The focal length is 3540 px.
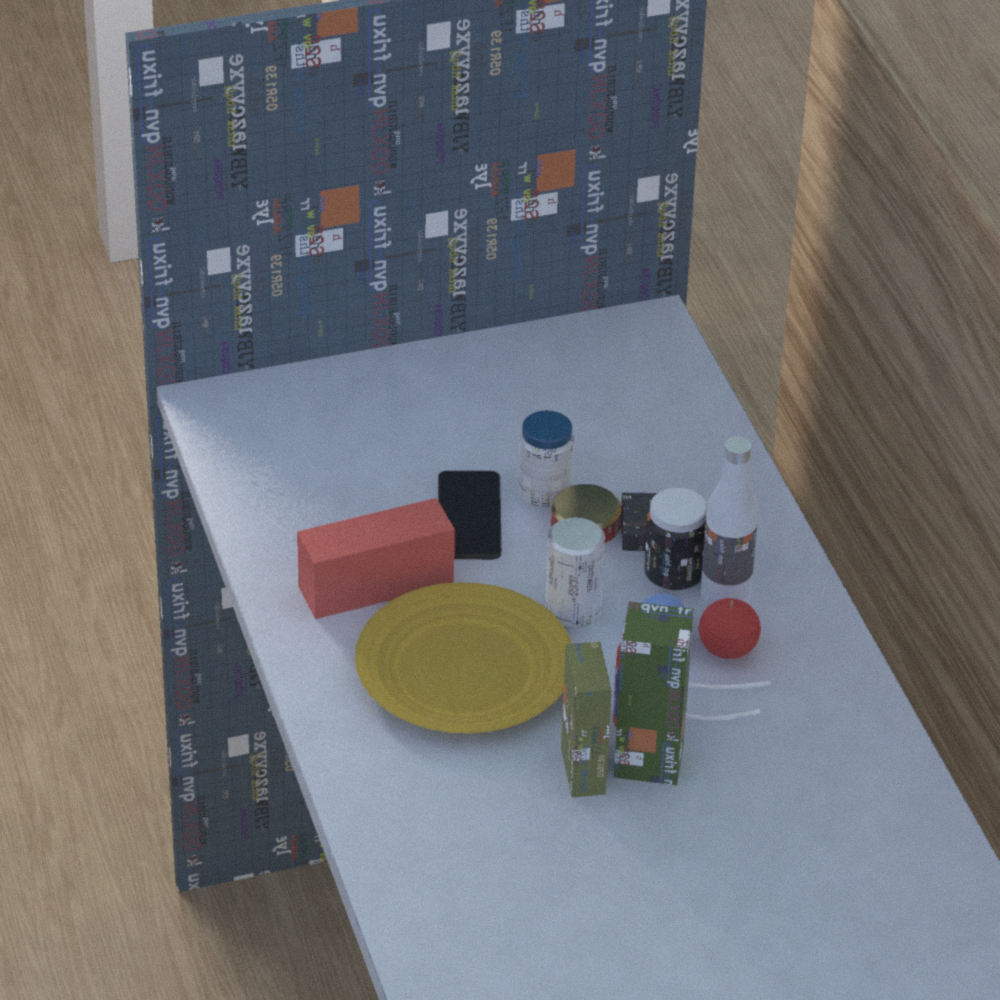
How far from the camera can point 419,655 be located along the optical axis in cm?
412.1

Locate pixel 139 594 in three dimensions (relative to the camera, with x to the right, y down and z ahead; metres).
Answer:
(-0.568, 0.149, 5.580)

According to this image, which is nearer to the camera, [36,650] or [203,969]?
[203,969]

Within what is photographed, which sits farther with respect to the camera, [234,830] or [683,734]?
[234,830]

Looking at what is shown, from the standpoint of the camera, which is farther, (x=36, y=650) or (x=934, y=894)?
(x=36, y=650)

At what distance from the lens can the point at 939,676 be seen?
4.449 meters

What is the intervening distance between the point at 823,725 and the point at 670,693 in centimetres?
25.4

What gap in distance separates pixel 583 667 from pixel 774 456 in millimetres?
1111

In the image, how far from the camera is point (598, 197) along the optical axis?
4.512m

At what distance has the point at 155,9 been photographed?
6.846m

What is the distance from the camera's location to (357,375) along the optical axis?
4.518 metres

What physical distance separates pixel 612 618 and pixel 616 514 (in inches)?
5.98

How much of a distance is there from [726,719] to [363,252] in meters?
0.815

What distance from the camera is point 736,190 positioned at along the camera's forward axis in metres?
6.432

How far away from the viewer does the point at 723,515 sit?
410.5 cm

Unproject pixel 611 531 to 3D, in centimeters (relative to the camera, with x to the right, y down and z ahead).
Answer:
(13.4, 3.8, 427.1)

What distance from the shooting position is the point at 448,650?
4129mm
